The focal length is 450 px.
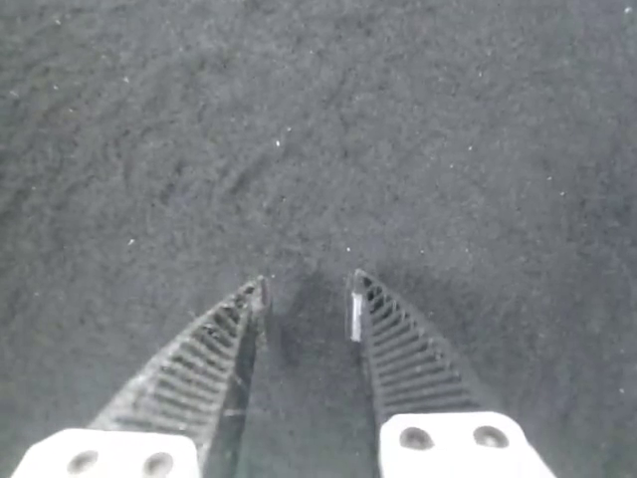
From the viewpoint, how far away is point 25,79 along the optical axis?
0.13 metres

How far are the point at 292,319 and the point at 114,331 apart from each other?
0.05 m

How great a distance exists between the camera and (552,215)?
0.14 m

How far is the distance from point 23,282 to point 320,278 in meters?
0.09

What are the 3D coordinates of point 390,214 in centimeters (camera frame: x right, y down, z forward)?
(2.3, -0.5, 13.7)

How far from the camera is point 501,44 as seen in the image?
0.14 metres

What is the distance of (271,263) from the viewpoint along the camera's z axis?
134mm

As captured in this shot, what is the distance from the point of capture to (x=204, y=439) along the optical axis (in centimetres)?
7.7

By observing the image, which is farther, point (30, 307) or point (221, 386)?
point (30, 307)

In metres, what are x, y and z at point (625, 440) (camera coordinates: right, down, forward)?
(0.095, 0.063, 0.136)

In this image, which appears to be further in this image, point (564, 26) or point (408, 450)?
point (564, 26)

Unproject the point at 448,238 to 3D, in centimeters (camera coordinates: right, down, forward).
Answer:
(4.1, 0.2, 13.7)

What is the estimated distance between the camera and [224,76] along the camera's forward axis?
13.6 cm

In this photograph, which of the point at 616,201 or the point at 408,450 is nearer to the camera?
the point at 408,450

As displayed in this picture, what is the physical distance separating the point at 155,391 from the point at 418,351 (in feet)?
0.18

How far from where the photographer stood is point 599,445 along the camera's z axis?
0.445ft

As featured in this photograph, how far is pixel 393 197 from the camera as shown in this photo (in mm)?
137

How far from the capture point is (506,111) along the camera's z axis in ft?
0.46

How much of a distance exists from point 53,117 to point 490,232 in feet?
0.44

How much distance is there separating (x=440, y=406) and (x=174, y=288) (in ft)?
0.27
